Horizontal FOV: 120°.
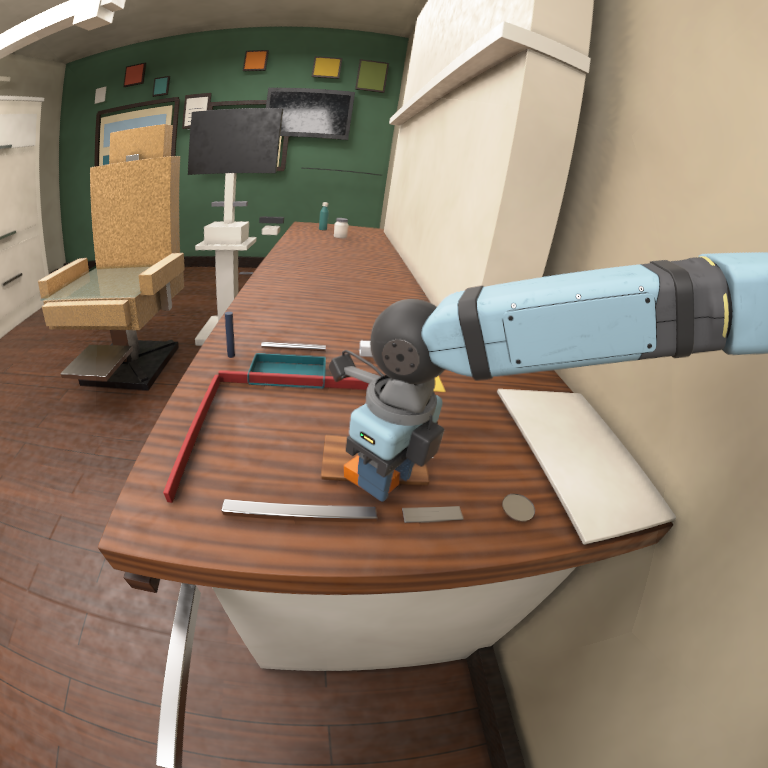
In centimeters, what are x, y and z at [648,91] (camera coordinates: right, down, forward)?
(50.8, -56.2, 40.9)

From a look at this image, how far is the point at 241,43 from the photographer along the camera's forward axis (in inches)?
102.07

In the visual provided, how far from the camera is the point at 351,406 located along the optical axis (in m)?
0.59

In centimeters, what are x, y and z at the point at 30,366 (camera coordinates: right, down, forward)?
(-262.7, -13.0, 182.0)

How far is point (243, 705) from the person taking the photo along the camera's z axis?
2.362 feet

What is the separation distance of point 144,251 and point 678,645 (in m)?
2.81

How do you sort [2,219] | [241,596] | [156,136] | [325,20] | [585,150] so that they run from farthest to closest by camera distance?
[325,20], [2,219], [156,136], [585,150], [241,596]

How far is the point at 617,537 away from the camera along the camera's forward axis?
408 mm

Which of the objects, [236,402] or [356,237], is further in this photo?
[356,237]

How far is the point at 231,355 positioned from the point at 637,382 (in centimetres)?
75.6

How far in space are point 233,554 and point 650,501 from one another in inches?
23.31

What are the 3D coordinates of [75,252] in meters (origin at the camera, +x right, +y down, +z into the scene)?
(-4.229, -1.803, 3.539)

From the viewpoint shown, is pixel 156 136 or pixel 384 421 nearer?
pixel 384 421

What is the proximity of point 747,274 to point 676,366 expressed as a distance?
368 millimetres

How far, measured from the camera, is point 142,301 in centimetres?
158.9

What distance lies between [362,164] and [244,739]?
4.60m

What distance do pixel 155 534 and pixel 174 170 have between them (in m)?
2.23

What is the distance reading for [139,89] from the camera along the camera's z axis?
262.2 centimetres

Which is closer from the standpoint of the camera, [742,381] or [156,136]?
[742,381]

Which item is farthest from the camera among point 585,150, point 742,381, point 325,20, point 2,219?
point 325,20

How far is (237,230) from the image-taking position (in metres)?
2.09

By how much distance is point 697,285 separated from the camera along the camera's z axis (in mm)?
187

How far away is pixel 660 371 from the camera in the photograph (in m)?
0.49
